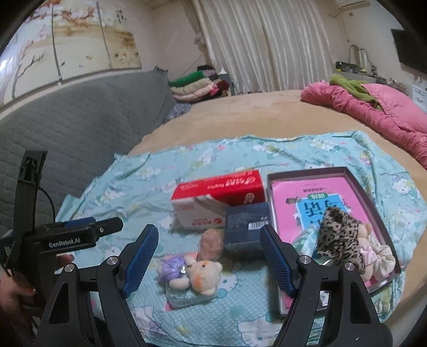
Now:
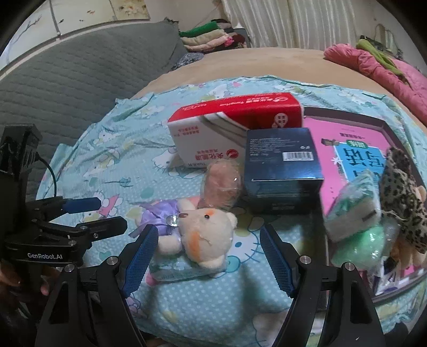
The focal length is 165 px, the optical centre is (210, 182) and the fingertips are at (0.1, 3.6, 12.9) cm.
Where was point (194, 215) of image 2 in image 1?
[196, 265]
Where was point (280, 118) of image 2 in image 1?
[249, 196]
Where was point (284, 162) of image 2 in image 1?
[249, 231]
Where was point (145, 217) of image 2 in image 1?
[164, 267]
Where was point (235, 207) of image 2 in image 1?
[221, 258]
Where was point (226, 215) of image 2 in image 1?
[215, 264]
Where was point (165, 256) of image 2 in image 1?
[179, 290]
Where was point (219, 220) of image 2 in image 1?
[211, 267]
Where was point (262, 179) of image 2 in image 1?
[235, 242]
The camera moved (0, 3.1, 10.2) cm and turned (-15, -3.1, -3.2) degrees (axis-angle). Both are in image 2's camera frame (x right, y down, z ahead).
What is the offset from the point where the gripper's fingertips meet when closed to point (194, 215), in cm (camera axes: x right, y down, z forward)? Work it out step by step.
In image 1: (196, 265)
Lens distortion: small
Without the rotation = (196, 265) rotated by (15, 3.1, 3.2) degrees = (203, 215)
Parallax in x = 203 - 194 = 9 px, too small to triangulate
Depth by eye: about 13.9 cm
Right of the camera = (x - centre x) * depth / focal length = (194 - 210) * 13.9 / 165 = -1.3 cm
Down from the camera = (y - centre y) * depth / focal length = (215 - 182) * 13.9 / 165 = 2.8 cm
From the fingertips = (right, down, depth) - fingertips = (-1.3, 2.8, 13.9) - (0.1, 3.6, 12.9) = (-1.4, -0.8, 1.0) cm
Would closing now pinch that exact spot? maybe
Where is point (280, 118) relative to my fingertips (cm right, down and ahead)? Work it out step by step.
In image 1: (249, 196)
Lens distortion: too large to triangulate
Depth by eye: about 17.1 cm
Right of the camera: about 8.2 cm
Down from the camera: about -7.5 cm
From the fingertips = (right, down, depth) - fingertips = (8.2, -7.5, 17.1) - (0.1, 3.6, 12.9) = (8.1, -11.1, 4.2) cm
Would closing now pinch that exact spot? no
